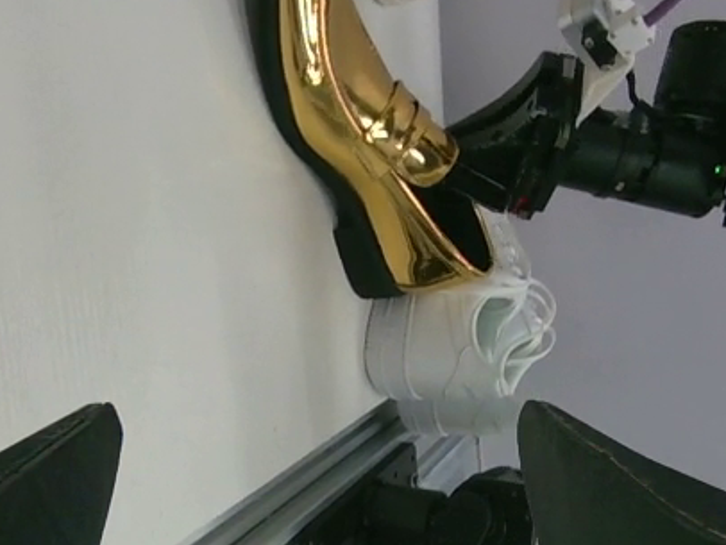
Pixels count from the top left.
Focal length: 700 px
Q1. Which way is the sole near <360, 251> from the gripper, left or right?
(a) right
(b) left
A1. a

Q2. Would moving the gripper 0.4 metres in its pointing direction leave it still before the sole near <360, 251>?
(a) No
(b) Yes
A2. a

